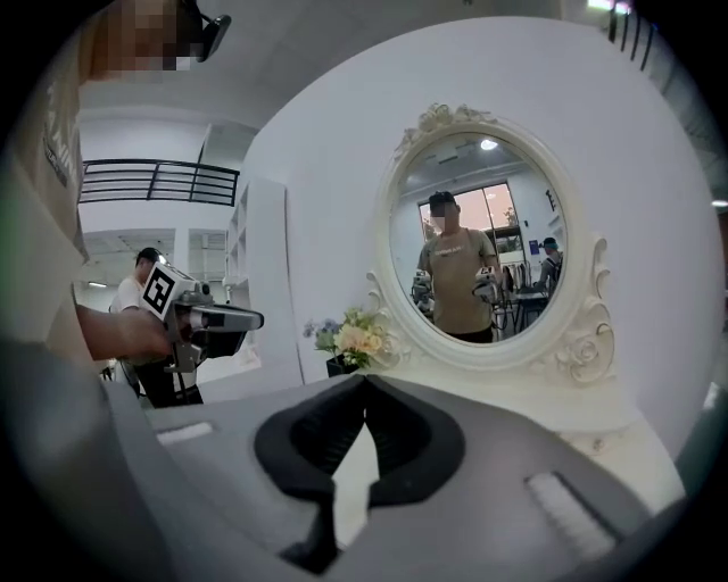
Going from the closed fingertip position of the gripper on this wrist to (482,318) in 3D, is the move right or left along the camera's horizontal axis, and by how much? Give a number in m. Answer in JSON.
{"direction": "right", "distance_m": 0.314}

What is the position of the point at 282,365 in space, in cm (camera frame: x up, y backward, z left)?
(-48.4, -97.1, 50.9)

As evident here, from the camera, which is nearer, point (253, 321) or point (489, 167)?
point (253, 321)

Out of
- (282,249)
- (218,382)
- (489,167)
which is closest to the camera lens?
(489,167)

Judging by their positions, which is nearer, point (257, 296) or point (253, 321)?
point (253, 321)

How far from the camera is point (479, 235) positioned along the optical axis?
390 millimetres

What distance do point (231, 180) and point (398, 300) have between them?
408.4 cm

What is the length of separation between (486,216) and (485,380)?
417mm

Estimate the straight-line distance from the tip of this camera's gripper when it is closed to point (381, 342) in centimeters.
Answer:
40.7

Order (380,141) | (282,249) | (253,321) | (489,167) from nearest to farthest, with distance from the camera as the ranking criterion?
(253,321) → (489,167) → (380,141) → (282,249)

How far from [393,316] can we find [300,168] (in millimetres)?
1060

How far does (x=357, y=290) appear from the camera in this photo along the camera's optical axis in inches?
25.39

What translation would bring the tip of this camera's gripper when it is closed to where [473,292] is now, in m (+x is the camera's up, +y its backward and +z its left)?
(0.042, -0.297, -0.293)

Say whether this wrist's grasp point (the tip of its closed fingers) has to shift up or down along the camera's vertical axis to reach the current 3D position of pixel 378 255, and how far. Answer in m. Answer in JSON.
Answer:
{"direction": "up", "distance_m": 0.159}

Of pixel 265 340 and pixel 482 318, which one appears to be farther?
pixel 265 340

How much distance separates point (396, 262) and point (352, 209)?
0.295 meters

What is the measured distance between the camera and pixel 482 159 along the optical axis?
1.150ft

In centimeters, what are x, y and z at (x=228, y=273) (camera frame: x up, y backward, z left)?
(14.5, -138.6, 129.0)

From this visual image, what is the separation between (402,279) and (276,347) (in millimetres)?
875

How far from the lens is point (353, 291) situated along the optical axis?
662 mm

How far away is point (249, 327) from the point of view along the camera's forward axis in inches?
8.97

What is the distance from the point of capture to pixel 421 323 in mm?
461

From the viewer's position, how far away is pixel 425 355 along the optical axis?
45.0cm

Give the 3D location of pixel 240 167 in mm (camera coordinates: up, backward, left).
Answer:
(2570, -2734, 2613)

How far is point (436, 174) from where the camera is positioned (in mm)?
436

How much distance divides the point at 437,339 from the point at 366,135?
792mm

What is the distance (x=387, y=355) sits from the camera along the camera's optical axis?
1.695 feet
